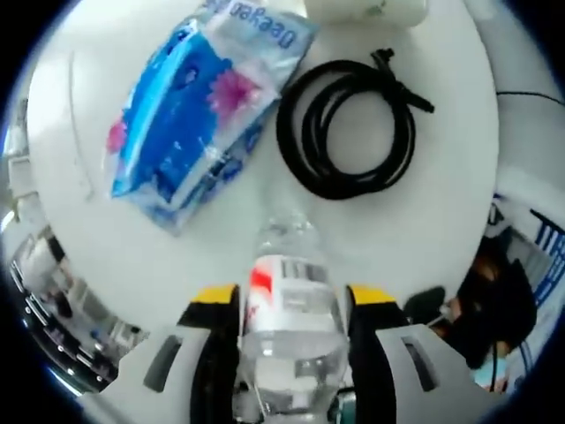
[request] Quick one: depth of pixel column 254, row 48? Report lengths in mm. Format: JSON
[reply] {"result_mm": 86}
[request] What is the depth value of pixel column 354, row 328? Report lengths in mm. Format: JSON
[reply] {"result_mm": 67}
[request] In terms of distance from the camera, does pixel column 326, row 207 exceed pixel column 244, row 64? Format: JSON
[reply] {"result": true}
